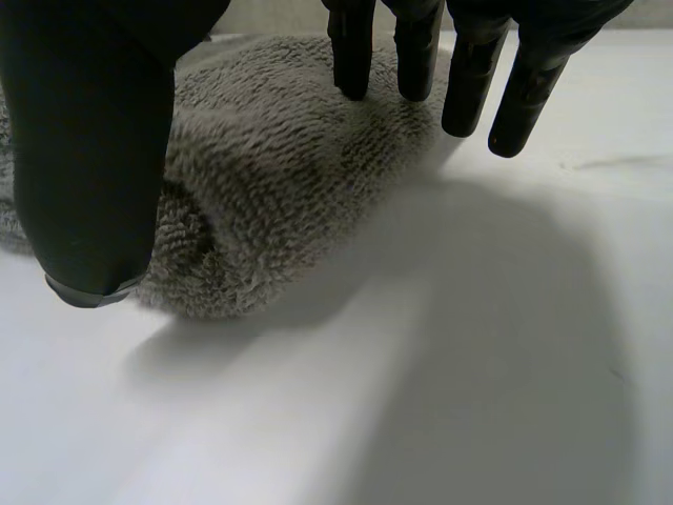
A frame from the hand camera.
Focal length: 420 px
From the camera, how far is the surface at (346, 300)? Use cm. 12.9 cm.
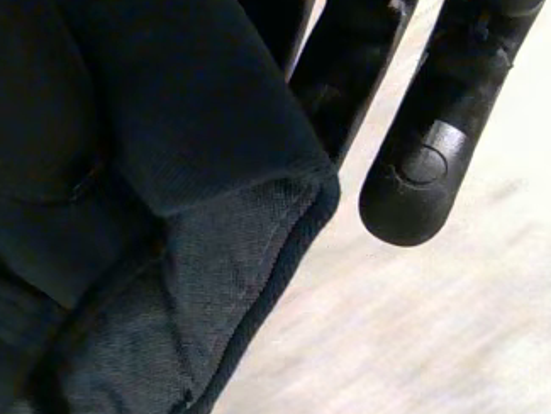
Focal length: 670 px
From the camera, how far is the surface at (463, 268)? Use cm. 43.4 cm.
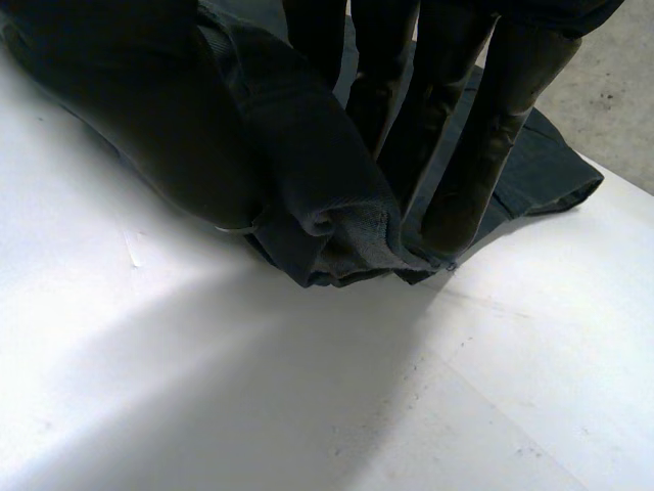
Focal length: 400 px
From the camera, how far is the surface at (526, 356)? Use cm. 19.0 cm.
